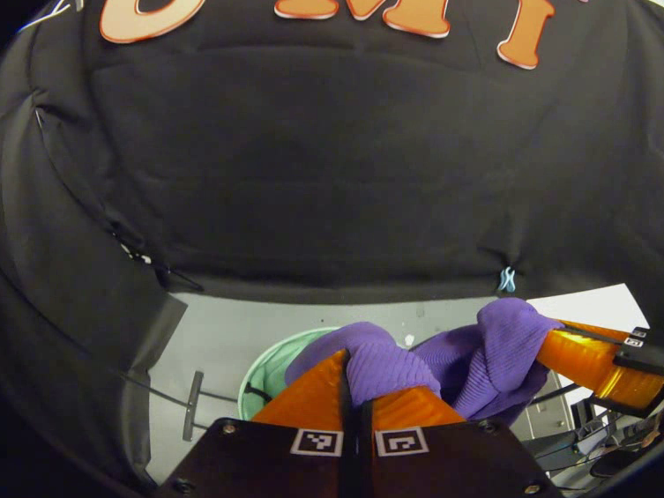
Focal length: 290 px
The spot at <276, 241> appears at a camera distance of 33.8 in.
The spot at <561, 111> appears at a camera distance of 17.7 in.
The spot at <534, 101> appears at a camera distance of 18.0 in.
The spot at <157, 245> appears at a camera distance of 35.0 in.
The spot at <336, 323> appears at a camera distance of 41.3 in.
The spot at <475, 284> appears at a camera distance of 44.1 in.
